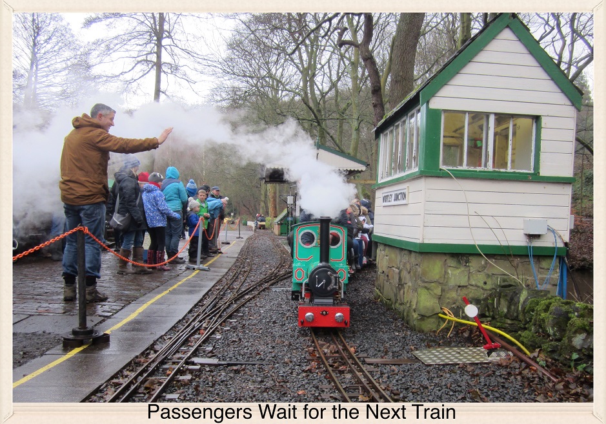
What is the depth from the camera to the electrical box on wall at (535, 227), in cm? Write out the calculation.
Opposite edges: (523, 227), (547, 227)
True size across the line of sight ≈ 33.0 cm
Size in the image = 547 − 523 = 24 px
Focal length ≈ 430 px
Distance from the camera = focal length × true size ÷ size in the image = 430 × 33.0 ÷ 24 = 591.2 cm
